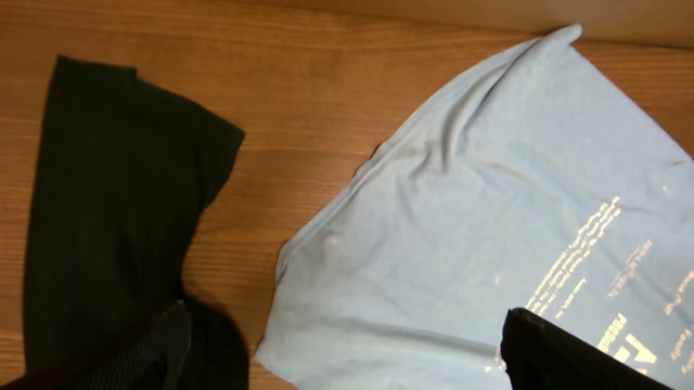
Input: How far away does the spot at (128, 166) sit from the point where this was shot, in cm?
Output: 36.4 cm
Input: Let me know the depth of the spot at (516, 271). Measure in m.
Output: 0.397 m
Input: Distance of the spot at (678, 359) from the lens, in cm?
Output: 40.1 cm
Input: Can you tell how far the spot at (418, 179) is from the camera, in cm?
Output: 39.8 cm
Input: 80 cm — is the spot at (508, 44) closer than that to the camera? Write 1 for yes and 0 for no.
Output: 1
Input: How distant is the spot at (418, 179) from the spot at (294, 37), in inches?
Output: 8.5 in
